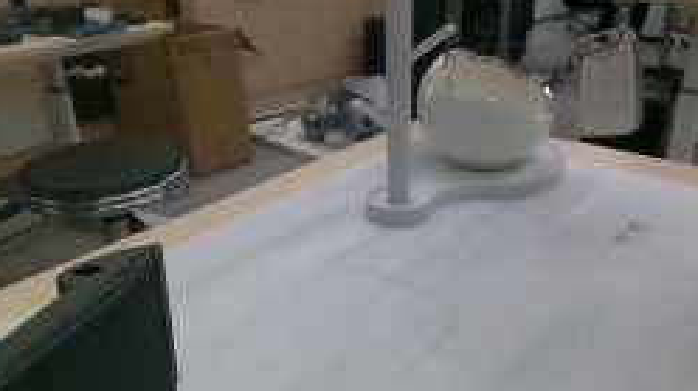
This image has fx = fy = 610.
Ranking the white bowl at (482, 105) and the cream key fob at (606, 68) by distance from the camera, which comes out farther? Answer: The white bowl.
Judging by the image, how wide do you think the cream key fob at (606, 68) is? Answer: ~4 centimeters.
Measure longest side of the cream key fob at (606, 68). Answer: ~7 centimeters.
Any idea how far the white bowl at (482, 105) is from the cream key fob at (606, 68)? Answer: ~18 centimeters.
